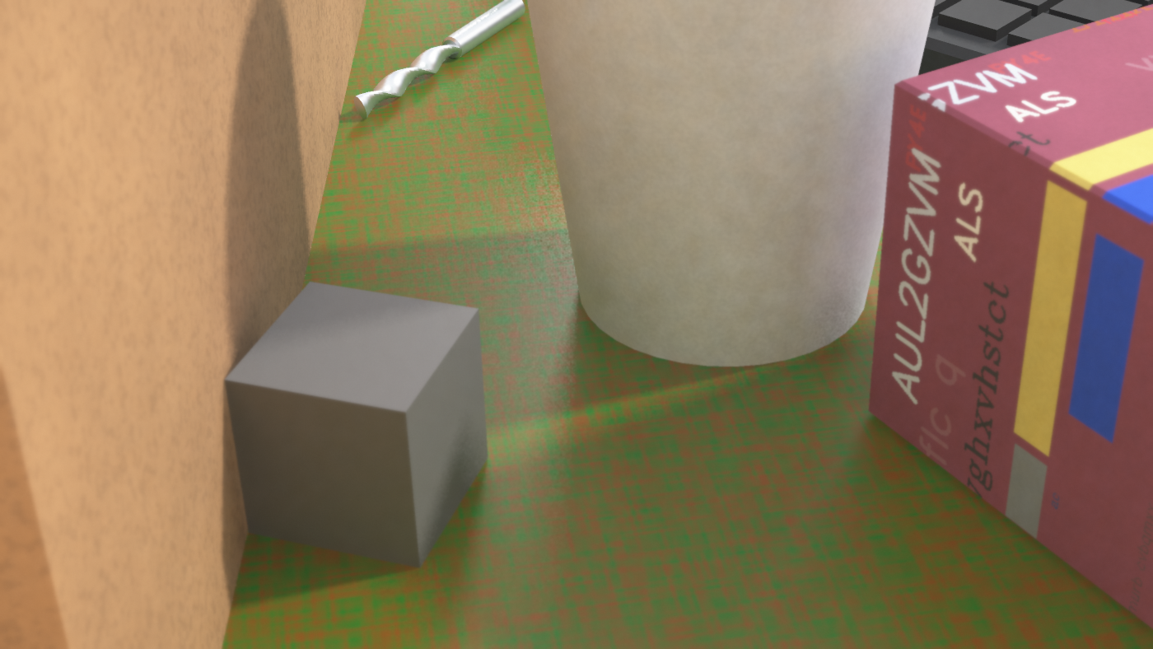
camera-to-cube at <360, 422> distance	27.3 centimeters
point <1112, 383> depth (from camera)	26.0 centimeters
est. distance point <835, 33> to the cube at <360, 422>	9.9 centimeters
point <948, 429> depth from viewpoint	29.9 centimeters
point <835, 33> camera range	29.0 centimeters
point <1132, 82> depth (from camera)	28.0 centimeters
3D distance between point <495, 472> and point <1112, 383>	10.5 centimeters
